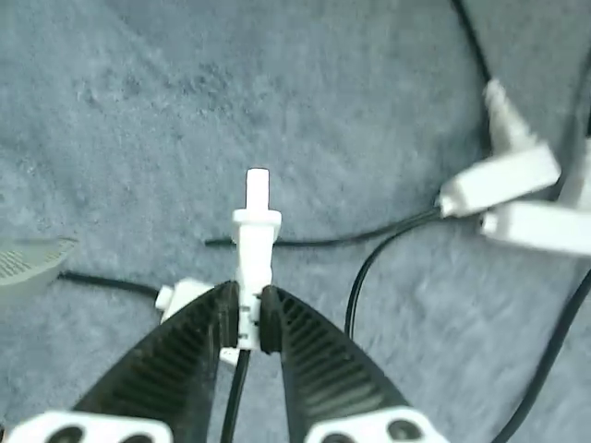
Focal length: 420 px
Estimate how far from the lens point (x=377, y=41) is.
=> 238 mm.
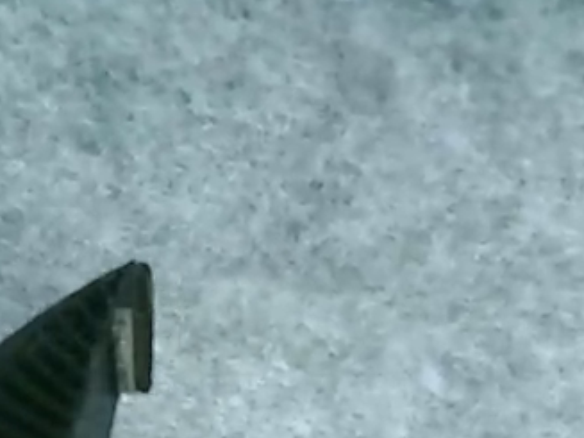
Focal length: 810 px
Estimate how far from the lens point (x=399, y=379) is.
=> 166 mm.
